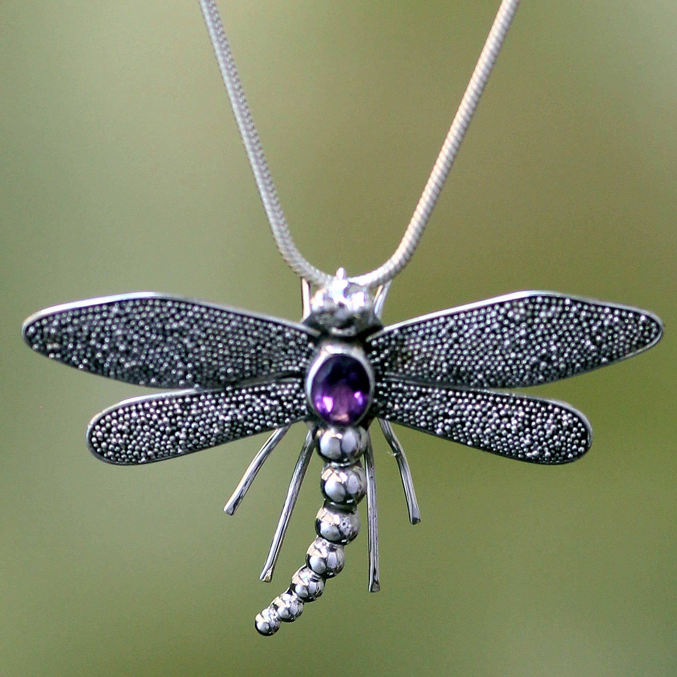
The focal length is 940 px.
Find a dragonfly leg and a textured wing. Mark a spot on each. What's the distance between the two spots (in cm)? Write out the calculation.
Dragonfly leg: pixel (372, 517), depth ≈ 9.6 cm
Textured wing: pixel (169, 342), depth ≈ 8.8 cm
Gap in the image plane ≈ 2.6 cm
Depth gap = 9.6 - 8.8 = 0.8 cm
Straight-line distance = √(gap in the image plane² + depth gap²) = √(2.6² + 0.8²) = 2.7 cm
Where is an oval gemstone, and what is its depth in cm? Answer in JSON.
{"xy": [340, 390], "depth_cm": 8.9}
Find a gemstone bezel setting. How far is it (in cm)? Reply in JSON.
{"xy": [332, 355], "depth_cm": 8.8}
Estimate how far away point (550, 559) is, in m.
0.122
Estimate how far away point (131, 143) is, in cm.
11.2
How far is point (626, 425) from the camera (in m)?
0.120
